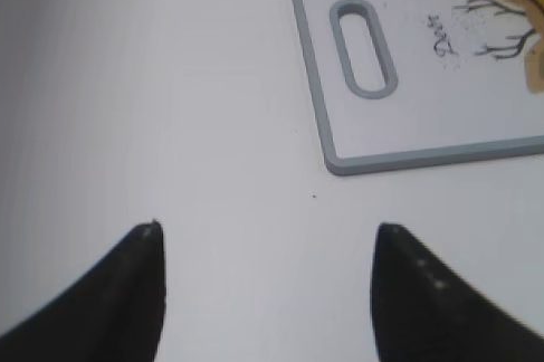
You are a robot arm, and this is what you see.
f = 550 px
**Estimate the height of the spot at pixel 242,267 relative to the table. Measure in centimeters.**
It's 0.0 centimetres up.

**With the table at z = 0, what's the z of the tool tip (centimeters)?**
The tips are 21.9 centimetres up.

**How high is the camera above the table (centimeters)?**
It's 33.5 centimetres up.

